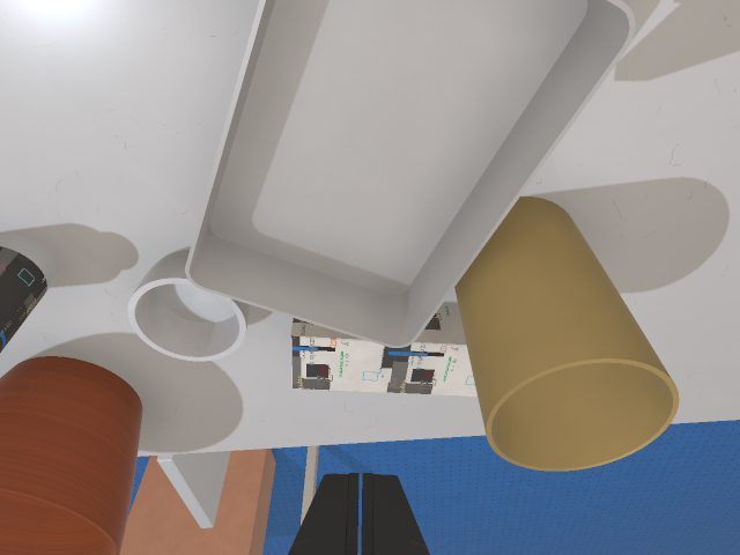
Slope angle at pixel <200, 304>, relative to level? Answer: 0 degrees
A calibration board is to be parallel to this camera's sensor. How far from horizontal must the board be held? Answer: 39 degrees
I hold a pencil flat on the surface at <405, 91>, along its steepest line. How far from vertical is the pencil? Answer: 90 degrees
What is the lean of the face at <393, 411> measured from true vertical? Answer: 90 degrees
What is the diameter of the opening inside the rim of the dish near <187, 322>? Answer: 6.7 centimetres
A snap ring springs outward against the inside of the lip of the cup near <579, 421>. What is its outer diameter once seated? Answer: 8.2 centimetres
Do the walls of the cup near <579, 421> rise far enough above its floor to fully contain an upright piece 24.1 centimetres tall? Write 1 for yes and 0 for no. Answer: 0
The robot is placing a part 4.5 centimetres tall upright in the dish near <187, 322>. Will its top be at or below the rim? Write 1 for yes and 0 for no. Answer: 0
